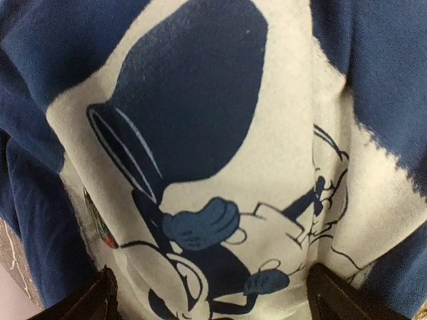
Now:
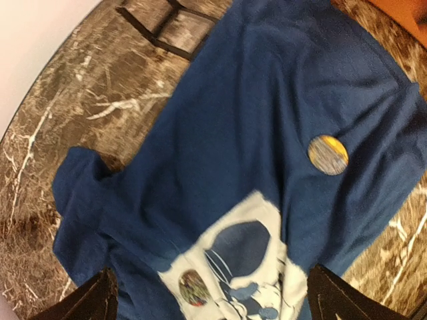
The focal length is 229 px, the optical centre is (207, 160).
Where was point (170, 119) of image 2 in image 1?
out of view
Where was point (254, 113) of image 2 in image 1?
out of view
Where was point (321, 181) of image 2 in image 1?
out of view
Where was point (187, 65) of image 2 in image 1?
out of view
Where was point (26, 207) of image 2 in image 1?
out of view
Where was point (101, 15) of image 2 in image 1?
out of view
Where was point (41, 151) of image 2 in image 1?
out of view
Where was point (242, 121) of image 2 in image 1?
out of view
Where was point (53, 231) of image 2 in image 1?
out of view
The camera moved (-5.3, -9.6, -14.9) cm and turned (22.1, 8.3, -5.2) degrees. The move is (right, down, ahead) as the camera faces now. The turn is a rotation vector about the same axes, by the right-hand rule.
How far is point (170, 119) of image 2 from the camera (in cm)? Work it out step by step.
Same point in image 1: out of view, so can't triangulate
Depth ≈ 25.5 cm
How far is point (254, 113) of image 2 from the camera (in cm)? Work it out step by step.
Same point in image 1: out of view, so can't triangulate
Depth ≈ 23.7 cm
